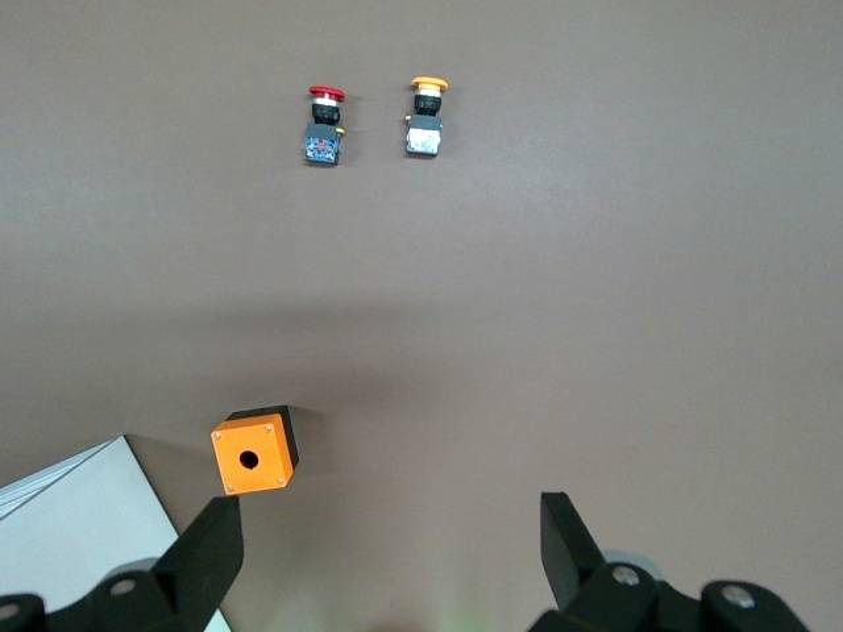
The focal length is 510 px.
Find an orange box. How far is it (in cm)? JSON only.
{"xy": [254, 450], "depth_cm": 57.1}
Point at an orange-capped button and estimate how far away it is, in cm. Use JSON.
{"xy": [423, 117], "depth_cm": 54.0}
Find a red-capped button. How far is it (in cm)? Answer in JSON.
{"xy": [323, 125], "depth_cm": 54.5}
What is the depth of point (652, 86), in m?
0.559
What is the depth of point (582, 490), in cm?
64.7
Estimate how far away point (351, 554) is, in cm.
66.6
